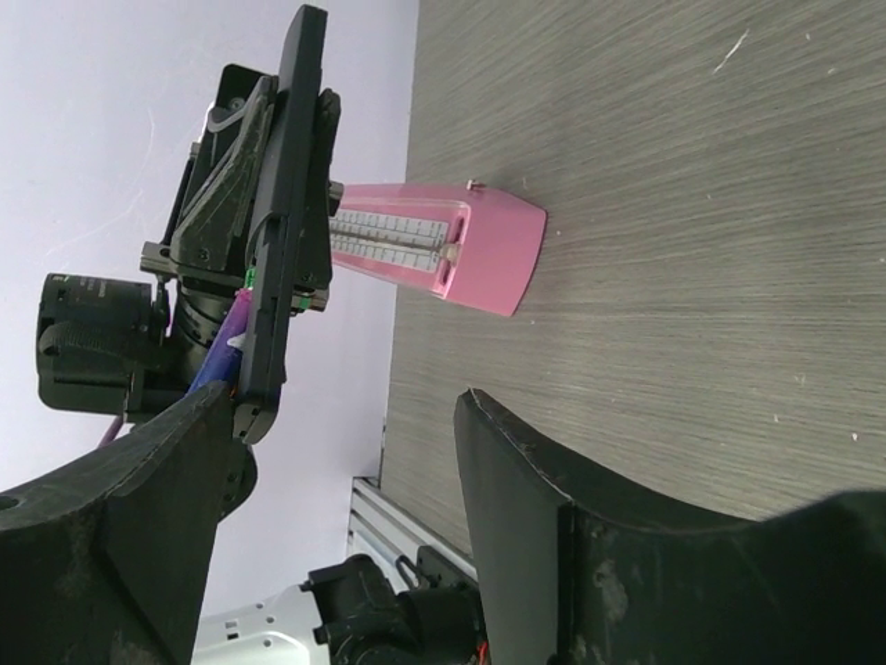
Input: From the jaws, how far left or right is the pink wedge-shaped box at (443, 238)? Report lengths in inches.
Output: right by 3 inches
Input: Quick sanity check: is the purple battery closer than 2.4 inches to the end effector tips? True or false?
Output: true
